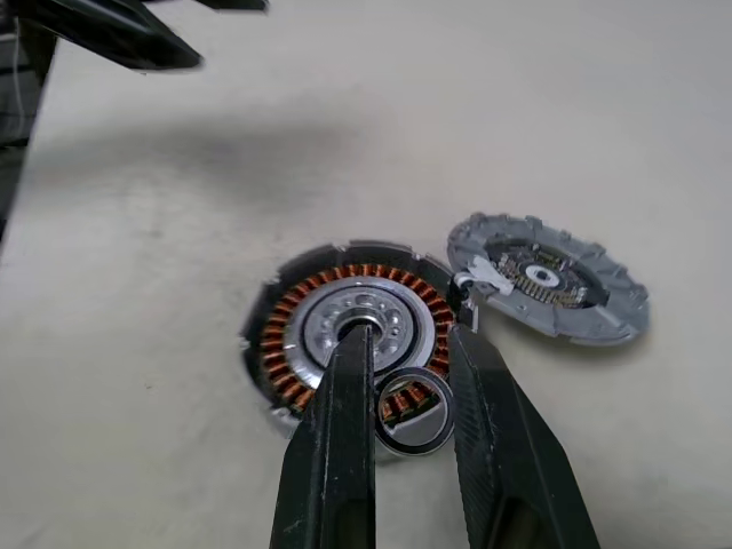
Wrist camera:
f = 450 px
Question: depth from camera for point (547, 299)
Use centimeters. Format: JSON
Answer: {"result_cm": 17.3}

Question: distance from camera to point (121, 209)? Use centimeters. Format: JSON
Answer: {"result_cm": 27.0}

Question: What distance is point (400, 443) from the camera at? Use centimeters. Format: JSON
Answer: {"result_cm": 10.5}

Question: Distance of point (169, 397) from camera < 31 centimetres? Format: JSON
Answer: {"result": true}

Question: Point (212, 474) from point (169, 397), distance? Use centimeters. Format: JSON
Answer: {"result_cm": 3.8}

